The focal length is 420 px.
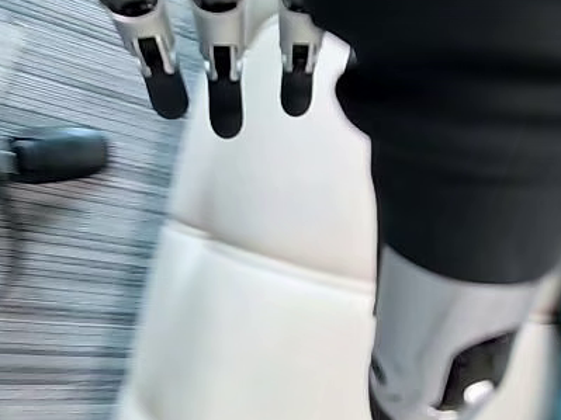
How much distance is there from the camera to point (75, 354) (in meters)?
0.56

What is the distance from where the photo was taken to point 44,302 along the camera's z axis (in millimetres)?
535

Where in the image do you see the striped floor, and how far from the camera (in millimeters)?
[78,315], 552 millimeters

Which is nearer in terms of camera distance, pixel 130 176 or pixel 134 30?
pixel 134 30

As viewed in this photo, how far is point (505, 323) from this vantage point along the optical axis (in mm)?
68

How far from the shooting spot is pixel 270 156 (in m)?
0.29

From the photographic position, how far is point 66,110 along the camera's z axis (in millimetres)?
525

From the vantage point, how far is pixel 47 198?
0.52 metres

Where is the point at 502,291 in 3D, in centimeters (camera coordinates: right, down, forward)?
(3.3, 1.2, 6.4)

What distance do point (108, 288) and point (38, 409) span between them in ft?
0.56

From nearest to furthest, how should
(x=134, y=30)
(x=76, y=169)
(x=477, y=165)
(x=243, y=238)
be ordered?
(x=477, y=165), (x=134, y=30), (x=243, y=238), (x=76, y=169)

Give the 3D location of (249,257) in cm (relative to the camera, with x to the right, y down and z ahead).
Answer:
(-2.1, 3.2, 28.9)

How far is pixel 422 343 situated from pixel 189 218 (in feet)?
1.11

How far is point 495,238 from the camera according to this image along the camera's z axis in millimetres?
61

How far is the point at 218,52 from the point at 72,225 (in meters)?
0.46

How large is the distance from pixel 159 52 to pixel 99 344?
52.1 centimetres

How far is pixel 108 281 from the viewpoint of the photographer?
56.4 cm

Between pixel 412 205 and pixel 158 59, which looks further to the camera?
pixel 158 59
